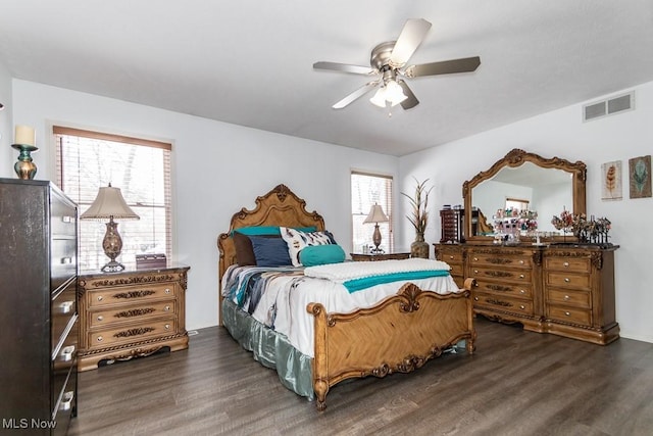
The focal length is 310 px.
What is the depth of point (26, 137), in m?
1.522
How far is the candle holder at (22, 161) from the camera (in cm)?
149.8
